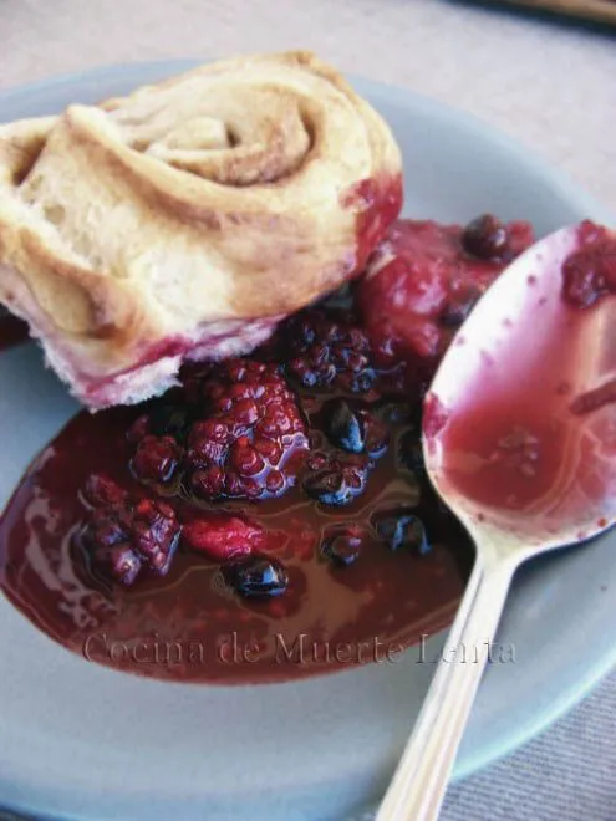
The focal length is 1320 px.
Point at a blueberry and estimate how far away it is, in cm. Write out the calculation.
Pixel: (256, 576)
Endpoints: (223, 572), (288, 580)
Apparent size = √((288 − 223)² + (580 − 572)²) = 65 px
Real size ≈ 1.0 cm
Depth = focal length × real size / apparent size = 1320 × 1.0 / 65 = 20.3 cm
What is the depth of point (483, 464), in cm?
21.4
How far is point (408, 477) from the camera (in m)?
0.22
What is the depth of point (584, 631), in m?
0.19
